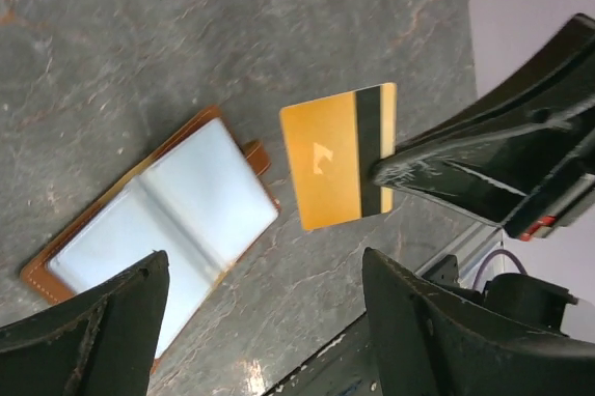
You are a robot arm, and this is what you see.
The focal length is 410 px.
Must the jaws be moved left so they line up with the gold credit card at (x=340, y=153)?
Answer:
No.
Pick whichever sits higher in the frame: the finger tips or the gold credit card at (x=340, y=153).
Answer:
The gold credit card at (x=340, y=153).
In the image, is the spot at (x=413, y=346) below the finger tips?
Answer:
Yes.
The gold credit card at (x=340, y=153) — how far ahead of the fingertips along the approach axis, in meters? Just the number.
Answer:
0.070
